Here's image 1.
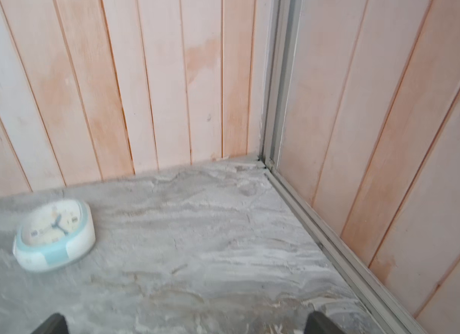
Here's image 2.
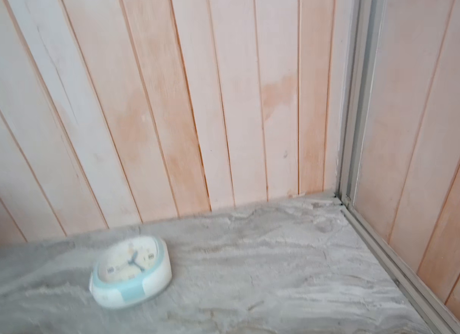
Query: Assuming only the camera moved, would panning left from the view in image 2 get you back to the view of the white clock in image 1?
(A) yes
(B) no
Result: B
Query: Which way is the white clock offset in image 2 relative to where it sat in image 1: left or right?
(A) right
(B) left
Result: A
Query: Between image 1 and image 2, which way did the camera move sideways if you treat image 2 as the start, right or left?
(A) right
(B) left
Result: A
